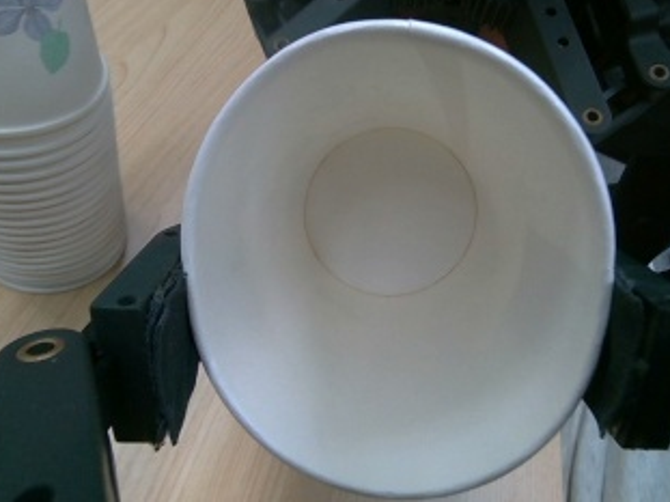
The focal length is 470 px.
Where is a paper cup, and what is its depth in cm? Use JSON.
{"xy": [399, 268], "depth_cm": 11.4}
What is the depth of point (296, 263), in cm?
10.6
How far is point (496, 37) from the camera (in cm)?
14.0
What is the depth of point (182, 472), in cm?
19.7
